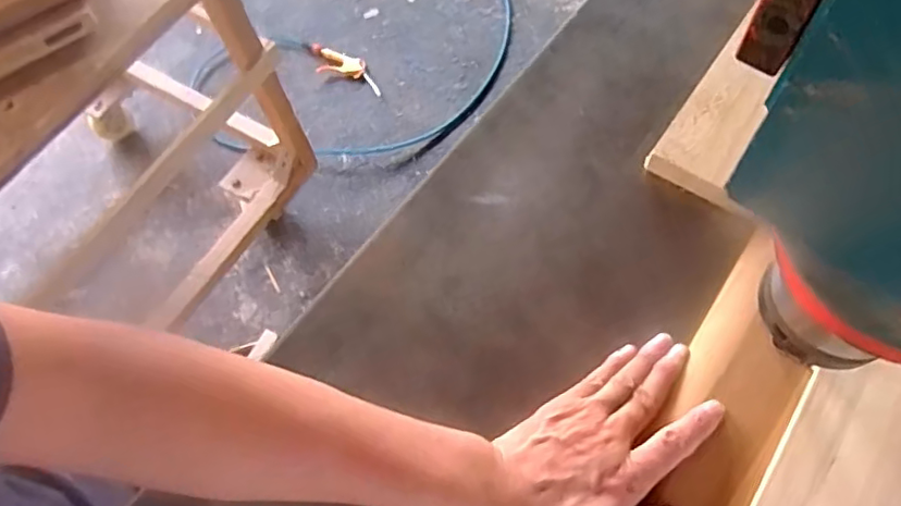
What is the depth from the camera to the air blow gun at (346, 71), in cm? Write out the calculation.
Edges: (310, 44), (381, 97)
True span parallel to the image plane ≈ 24.5 cm
Span in the image = √((381 − 310)² + (97 − 44)²) = 89 px
Focal length ≈ 630 px
Depth = focal length × true span ÷ span in the image = 630 × 24.5 ÷ 89 = 173.4 cm
